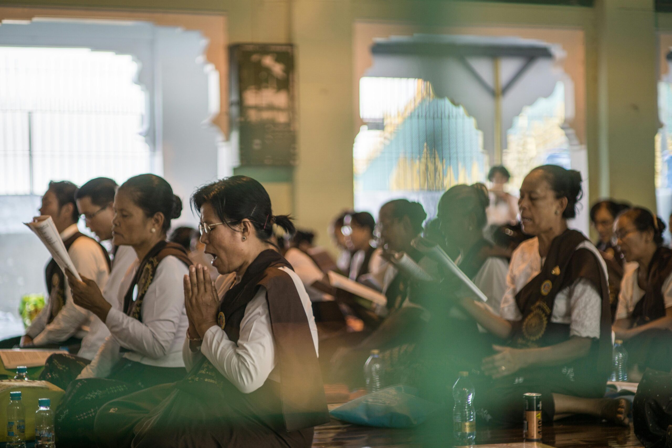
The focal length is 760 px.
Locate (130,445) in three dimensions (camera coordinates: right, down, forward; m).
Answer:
(-0.57, 0.61, 2.08)

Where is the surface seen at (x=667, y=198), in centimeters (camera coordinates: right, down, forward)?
(157, -12, 358)

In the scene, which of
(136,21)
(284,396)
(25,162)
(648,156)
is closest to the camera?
(648,156)

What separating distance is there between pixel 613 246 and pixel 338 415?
9.37 feet

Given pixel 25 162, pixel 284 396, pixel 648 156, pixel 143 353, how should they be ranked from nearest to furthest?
pixel 648 156
pixel 284 396
pixel 143 353
pixel 25 162

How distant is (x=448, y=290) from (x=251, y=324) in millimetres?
858

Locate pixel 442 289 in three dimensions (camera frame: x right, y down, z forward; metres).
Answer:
(0.34, 0.21, 2.41)

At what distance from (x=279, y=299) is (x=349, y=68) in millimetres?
1177

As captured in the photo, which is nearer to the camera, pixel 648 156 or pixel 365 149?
pixel 648 156

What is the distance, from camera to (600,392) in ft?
9.68

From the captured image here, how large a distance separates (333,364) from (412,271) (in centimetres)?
181

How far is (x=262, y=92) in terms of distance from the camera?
6.36 metres

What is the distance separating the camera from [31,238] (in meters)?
8.27

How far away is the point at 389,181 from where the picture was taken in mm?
9406

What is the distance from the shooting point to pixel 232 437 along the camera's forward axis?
1.81 meters

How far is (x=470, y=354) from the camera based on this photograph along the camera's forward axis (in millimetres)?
2943

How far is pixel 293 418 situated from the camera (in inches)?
71.0

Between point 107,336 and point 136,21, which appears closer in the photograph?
point 107,336

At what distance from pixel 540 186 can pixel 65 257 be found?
5.68 ft

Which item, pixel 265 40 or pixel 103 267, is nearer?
pixel 103 267

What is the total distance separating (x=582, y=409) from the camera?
2957mm

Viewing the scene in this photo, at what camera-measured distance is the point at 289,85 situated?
6367mm

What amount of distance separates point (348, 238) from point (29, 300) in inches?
101
